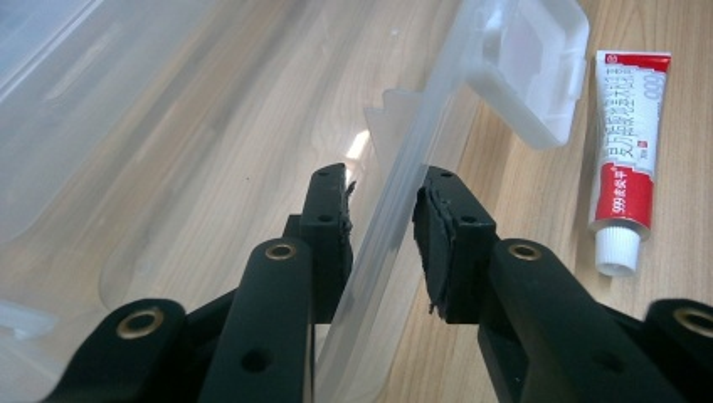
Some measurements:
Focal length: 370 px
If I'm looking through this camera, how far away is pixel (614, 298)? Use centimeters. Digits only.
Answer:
15.2
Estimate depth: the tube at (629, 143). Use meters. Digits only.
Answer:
0.162
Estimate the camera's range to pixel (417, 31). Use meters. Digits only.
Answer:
0.253
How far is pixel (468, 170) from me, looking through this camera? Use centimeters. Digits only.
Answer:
19.4
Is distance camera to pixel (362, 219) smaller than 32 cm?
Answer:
yes
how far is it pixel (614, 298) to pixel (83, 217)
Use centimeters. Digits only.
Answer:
29.9
